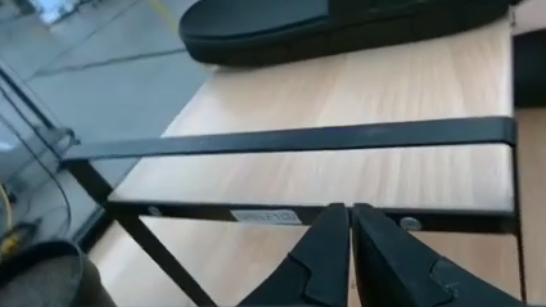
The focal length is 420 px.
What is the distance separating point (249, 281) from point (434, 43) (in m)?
0.230

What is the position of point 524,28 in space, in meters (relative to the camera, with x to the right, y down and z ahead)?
(0.287, -0.142, 0.446)

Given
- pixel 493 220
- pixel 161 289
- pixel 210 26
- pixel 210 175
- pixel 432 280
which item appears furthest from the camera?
pixel 161 289

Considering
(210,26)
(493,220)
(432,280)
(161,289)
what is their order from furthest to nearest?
(161,289), (210,26), (493,220), (432,280)

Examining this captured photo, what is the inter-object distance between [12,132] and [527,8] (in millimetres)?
3280

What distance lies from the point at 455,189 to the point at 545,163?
0.737ft

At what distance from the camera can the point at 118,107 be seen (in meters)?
2.791

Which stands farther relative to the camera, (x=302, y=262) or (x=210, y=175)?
(x=210, y=175)

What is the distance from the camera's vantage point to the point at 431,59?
206 millimetres

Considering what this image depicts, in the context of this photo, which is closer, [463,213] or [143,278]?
[463,213]

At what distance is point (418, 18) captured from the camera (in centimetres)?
21.5

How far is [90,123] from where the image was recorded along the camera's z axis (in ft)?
9.040

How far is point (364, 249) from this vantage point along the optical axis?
0.280 feet

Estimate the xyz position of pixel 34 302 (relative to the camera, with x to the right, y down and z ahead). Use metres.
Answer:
(-0.162, 0.101, 0.297)

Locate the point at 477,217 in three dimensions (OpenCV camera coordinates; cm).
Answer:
(6.5, 2.1, 12.8)

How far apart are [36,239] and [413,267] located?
93.12 inches

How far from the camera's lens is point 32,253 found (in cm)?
32.6

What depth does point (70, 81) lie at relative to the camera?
11.959ft

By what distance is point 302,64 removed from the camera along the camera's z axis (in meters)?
0.261

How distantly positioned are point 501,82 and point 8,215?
272.5 cm

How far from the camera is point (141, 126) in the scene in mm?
2442

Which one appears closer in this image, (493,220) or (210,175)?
(493,220)

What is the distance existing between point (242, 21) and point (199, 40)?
3.4 cm
